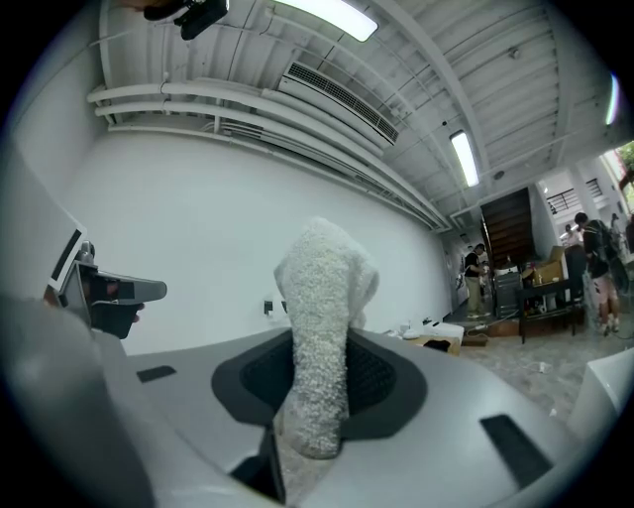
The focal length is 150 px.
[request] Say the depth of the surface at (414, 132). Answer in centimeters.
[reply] The depth is 130.4 cm.
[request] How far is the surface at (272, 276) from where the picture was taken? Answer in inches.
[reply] The surface at (272, 276) sits about 43.3 in away.
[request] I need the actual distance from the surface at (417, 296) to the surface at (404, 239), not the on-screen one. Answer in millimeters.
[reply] It's about 979 mm.
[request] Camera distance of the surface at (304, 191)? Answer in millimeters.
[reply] Its depth is about 1441 mm.
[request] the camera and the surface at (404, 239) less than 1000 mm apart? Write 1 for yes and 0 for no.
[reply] 0
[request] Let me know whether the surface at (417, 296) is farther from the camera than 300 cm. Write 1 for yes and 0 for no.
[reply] 0
